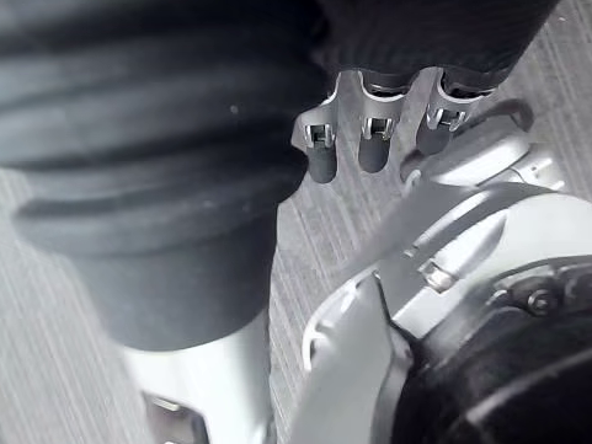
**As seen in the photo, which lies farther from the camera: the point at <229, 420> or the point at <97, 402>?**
The point at <97, 402>

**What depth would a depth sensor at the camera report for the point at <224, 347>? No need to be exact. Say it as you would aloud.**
Six centimetres

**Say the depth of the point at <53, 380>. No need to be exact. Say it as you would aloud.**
Seventy-nine centimetres

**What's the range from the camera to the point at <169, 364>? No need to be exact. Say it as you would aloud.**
Six centimetres

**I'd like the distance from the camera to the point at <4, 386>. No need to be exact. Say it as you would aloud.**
Eighty-one centimetres

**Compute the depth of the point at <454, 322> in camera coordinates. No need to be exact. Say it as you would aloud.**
Eight centimetres

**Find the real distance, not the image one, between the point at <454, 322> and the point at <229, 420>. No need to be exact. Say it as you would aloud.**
Five centimetres

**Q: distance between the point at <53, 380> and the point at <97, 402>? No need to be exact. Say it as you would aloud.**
Eleven centimetres

